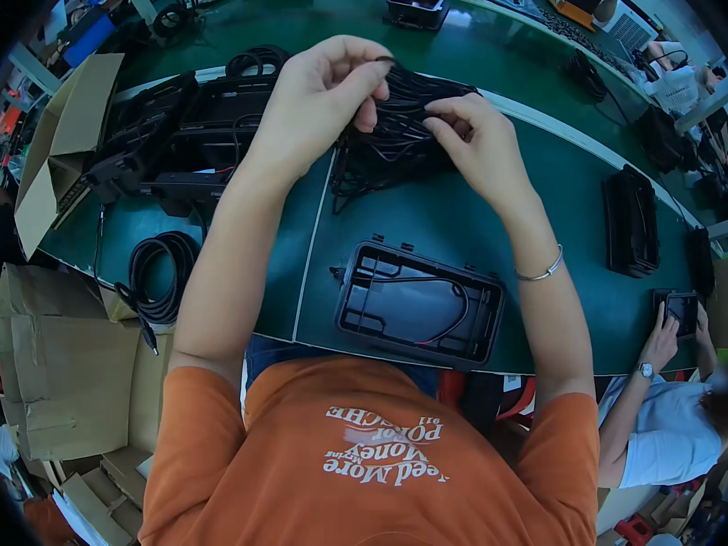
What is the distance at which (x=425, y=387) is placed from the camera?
1.642ft

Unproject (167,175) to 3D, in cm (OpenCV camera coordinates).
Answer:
(-22.8, -11.2, 25.0)

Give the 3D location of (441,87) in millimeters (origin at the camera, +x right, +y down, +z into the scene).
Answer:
(106, -260, 316)

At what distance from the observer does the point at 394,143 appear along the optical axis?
1.055 feet

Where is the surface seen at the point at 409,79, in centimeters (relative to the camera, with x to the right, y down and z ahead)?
(6.1, -26.4, 31.1)

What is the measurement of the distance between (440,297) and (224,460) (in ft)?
0.907

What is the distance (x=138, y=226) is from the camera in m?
0.355

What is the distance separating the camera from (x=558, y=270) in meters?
0.226

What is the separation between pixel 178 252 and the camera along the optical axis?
12.94 inches

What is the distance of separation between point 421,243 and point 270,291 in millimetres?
205

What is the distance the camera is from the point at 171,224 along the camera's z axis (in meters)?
0.347

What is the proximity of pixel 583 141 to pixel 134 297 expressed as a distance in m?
0.797

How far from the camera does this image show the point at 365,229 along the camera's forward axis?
351 millimetres

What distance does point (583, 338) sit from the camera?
22.3 centimetres

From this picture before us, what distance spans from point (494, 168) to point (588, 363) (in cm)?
23.5

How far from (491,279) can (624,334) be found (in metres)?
0.344

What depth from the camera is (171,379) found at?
0.195 meters
